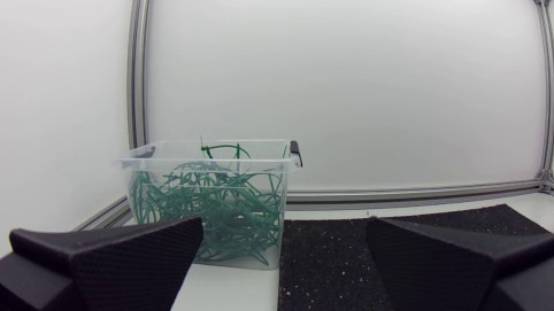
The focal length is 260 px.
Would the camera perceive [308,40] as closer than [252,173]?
No

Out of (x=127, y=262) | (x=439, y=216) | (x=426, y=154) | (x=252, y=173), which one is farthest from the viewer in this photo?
(x=426, y=154)

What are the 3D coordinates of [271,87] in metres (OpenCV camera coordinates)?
(-0.013, -0.160, 0.600)

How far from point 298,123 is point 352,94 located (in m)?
0.149

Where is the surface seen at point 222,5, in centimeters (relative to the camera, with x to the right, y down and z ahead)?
(-13.9, -37.6, 56.5)

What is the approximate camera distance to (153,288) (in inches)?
2.88

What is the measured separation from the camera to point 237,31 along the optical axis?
0.578 m

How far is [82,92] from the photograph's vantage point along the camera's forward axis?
1.306 ft

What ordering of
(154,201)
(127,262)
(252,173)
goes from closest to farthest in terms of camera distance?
(127,262) < (252,173) < (154,201)

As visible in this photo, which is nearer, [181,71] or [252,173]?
[252,173]

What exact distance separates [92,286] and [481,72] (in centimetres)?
86.5

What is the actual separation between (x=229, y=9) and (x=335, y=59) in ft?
0.950

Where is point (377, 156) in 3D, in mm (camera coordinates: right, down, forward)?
(251, 3, 619)

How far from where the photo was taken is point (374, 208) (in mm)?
590

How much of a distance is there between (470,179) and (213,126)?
0.746 m

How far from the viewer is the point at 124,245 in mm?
61

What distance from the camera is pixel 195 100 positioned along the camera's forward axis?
612 mm

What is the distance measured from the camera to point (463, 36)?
543 mm

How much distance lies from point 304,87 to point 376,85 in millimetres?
179

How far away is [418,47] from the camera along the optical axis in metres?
0.562

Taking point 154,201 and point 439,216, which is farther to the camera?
point 439,216

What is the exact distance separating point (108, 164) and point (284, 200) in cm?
42.6

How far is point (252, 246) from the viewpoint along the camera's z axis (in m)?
0.360
